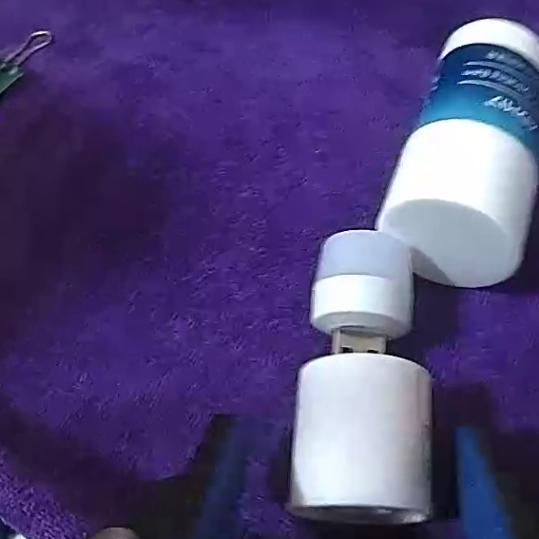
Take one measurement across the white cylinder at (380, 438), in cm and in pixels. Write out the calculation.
True size ≈ 2.7 cm
Edge pixels: (294, 436), (429, 440)
Size in pixels = √((429 − 294)² + (440 − 436)²) = 135 px
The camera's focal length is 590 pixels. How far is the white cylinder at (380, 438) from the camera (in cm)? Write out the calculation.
Distance = focal length × true size ÷ size in pixels = 590 × 2.7 ÷ 135 = 11.8 cm
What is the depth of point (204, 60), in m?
0.211
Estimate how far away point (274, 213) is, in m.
0.170
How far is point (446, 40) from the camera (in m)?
0.194
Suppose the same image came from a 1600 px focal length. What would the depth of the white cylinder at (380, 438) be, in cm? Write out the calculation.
Distance = focal length × true size ÷ size in pixels = 1600 × 2.7 ÷ 135 = 32.0 cm
